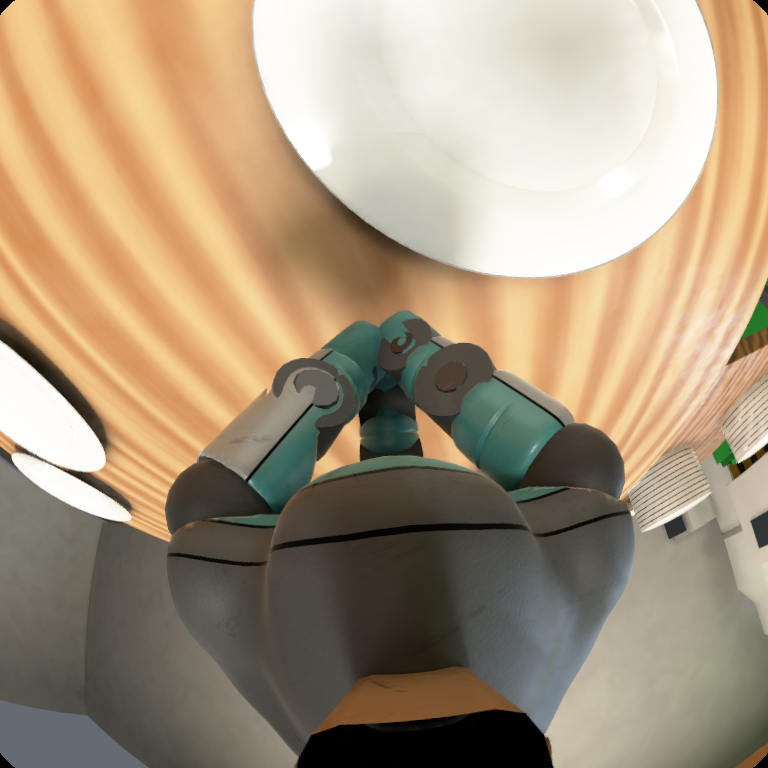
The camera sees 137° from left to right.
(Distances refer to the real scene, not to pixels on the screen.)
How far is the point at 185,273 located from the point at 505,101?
0.171m

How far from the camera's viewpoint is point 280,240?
13.6 centimetres

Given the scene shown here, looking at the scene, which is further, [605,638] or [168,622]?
[168,622]

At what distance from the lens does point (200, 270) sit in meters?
0.140

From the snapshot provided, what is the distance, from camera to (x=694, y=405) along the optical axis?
30.6 cm

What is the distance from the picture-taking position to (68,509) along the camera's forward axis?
128.78 inches

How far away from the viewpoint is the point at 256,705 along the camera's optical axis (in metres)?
0.038

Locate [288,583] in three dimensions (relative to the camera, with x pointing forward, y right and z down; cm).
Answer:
(2.9, -1.0, 2.1)

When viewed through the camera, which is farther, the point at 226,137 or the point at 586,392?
the point at 586,392

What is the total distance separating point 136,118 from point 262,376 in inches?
6.77

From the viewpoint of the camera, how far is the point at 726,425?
0.631m

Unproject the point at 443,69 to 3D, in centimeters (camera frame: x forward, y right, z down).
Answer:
(7.8, 2.2, -11.8)

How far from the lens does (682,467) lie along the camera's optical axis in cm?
70.2

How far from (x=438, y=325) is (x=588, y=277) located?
0.099 metres

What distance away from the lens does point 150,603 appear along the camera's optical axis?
2.691 m

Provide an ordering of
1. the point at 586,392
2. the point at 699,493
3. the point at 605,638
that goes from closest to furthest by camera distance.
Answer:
1. the point at 586,392
2. the point at 699,493
3. the point at 605,638

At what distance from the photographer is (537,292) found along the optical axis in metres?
0.168

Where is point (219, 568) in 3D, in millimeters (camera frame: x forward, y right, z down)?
(42, -27, 30)

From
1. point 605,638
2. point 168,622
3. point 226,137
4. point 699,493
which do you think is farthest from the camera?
point 168,622

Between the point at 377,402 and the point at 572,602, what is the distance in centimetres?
9.0

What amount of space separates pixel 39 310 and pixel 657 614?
3.193 meters

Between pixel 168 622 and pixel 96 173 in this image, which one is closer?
pixel 96 173

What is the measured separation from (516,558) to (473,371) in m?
0.054
